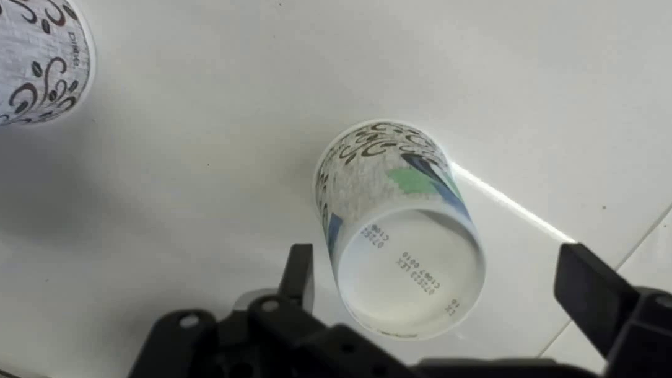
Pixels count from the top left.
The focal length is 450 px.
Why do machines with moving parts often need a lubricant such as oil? It reduces friction between the parts, so they wear less and stay cooler.
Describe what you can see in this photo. A patterned paper cup sits between the black fingers of a gripper, and part of another similar cup shows in the top left corner. Both are on a pale, smooth surface, with a bright streak of light running off to the right of the middle cup.
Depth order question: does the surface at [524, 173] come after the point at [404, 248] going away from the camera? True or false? True.
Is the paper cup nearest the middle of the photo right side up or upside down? It is upside down, with its base facing the camera.
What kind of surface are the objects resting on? A smooth, off-white surface
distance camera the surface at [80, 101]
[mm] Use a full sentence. Looking through the camera, the surface at [80, 101] is about 272 mm away.
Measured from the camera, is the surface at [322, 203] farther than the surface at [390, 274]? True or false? True.
